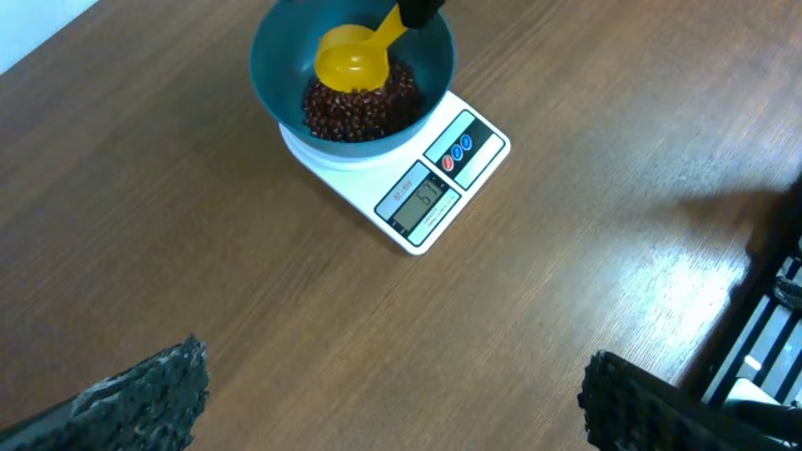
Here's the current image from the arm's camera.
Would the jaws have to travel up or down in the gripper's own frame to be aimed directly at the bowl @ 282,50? In the tool frame, pointing straight at the bowl @ 282,50 requires the gripper to move up.
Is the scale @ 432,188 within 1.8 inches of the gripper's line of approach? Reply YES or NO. NO
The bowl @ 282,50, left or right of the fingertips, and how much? About 4.3 inches to the left, I think.
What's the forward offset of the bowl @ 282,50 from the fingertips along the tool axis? Roughly 13.0 inches ahead of the tips.
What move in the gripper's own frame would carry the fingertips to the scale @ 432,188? Move 1.2 inches to the right, 2.7 inches down and 11.7 inches forward.
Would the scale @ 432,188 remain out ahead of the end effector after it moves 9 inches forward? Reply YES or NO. YES
